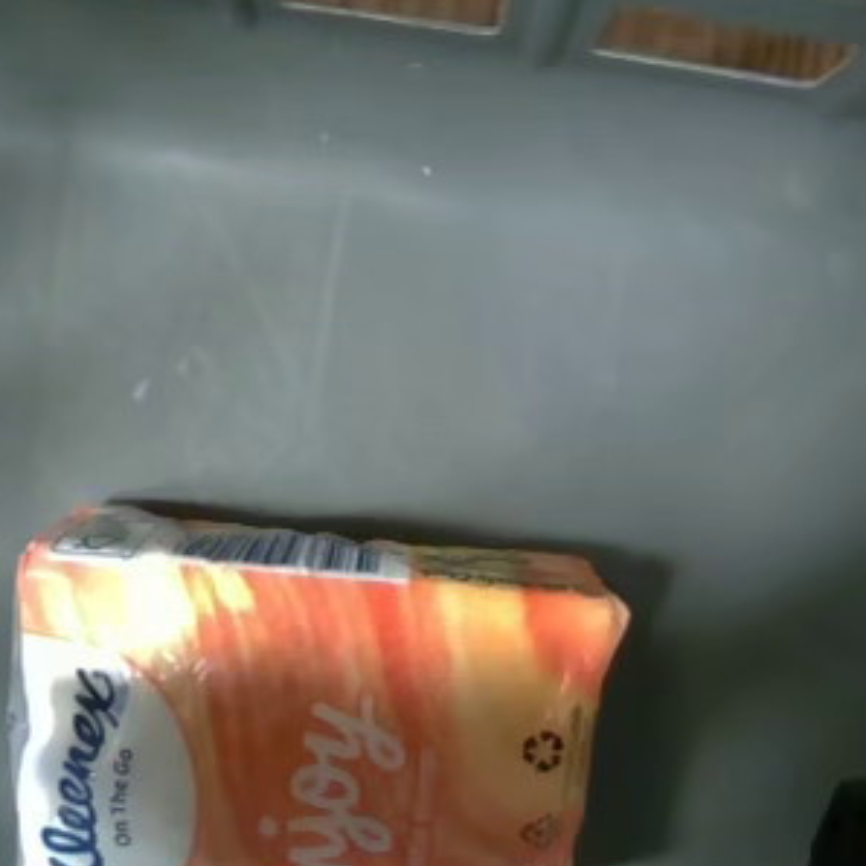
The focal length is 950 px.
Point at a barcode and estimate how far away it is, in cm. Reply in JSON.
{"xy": [277, 550], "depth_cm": 11.5}
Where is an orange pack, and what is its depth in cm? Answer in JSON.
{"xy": [303, 701], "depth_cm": 11.0}
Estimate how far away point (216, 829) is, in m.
0.113
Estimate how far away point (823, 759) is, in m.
0.139
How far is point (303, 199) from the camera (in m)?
0.132
